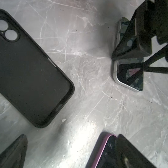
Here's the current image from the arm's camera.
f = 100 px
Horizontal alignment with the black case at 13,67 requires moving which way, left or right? Left
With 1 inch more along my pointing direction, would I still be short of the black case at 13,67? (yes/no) Yes
